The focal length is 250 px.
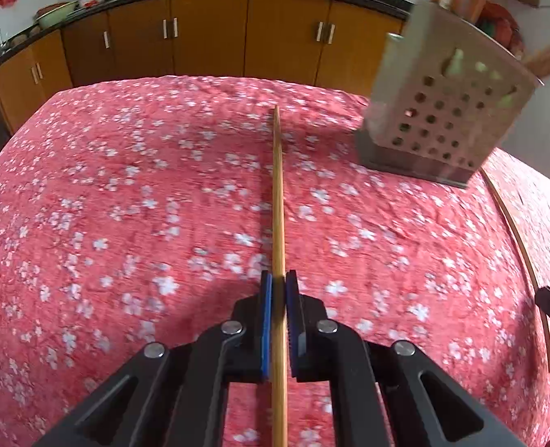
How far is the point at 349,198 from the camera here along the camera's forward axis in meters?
0.175

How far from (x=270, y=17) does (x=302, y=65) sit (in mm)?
310

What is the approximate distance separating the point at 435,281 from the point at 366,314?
6.0 cm

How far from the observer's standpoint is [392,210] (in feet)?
0.566

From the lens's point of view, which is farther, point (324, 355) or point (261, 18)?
point (261, 18)

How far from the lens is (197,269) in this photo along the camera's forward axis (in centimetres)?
13.3

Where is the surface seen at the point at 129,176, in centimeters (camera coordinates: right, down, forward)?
(-11.1, -3.5, 16.6)

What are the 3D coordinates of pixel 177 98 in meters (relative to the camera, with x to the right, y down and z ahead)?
(-0.107, -0.136, 0.235)

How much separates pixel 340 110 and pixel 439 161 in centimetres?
11.9

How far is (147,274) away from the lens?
12.6cm

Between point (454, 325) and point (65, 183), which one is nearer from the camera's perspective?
point (454, 325)

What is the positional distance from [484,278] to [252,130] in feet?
0.771

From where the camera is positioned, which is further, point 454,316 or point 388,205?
point 388,205

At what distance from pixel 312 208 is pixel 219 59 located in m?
1.267

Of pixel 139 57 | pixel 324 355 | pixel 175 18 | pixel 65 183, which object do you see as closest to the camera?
pixel 324 355

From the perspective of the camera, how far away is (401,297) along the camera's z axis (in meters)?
0.133

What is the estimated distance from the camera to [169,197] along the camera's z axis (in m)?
0.159

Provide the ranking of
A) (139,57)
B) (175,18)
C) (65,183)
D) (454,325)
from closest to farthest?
(454,325) < (65,183) < (175,18) < (139,57)

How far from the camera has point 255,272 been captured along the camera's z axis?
136 millimetres

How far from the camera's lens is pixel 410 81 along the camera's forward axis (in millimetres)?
130

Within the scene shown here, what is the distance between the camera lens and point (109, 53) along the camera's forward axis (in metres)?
0.935

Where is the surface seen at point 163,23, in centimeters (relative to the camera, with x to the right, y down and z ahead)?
(-56.4, -99.2, 85.6)

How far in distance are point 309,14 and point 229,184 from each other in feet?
3.899
